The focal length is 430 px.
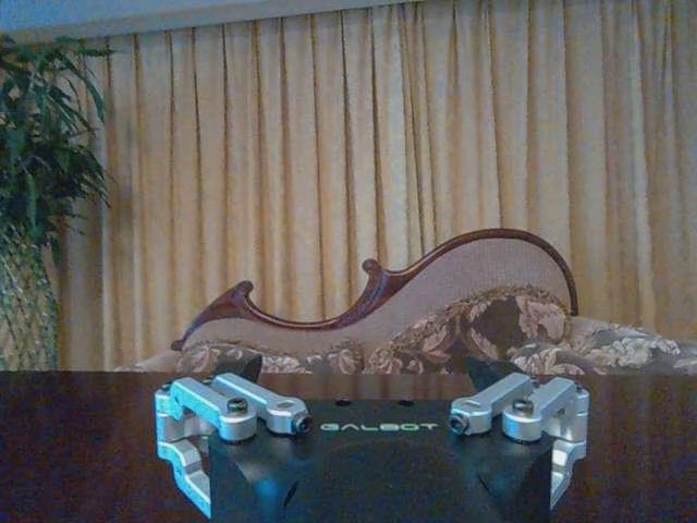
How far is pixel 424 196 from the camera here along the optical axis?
229.9 centimetres

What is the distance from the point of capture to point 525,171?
2.236m

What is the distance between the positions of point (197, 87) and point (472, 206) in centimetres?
170.6

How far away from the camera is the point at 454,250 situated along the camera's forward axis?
5.753 ft

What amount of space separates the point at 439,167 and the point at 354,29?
892mm

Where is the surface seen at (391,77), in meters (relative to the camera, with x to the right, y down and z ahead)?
(0.253, -0.999, 2.273)

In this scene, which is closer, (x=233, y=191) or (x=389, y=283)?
(x=389, y=283)

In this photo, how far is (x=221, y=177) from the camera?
244.4cm

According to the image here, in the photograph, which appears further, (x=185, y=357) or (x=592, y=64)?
(x=592, y=64)

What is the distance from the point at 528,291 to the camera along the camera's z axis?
146.0 centimetres

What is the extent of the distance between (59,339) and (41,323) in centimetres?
75.0

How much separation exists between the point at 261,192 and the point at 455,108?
1.157 meters

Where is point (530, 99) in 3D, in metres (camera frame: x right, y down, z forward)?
(0.985, -0.871, 2.236)

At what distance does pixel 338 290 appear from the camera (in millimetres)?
2353

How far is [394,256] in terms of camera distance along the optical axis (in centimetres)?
227.5

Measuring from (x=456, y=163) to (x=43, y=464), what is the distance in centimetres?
223.7

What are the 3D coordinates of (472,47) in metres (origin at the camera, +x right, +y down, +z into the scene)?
(0.688, -1.170, 2.279)

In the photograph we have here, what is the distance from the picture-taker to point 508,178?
2.249 meters

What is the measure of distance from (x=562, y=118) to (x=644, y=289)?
0.959 meters

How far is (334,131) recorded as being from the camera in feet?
7.689

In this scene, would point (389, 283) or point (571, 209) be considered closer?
point (389, 283)
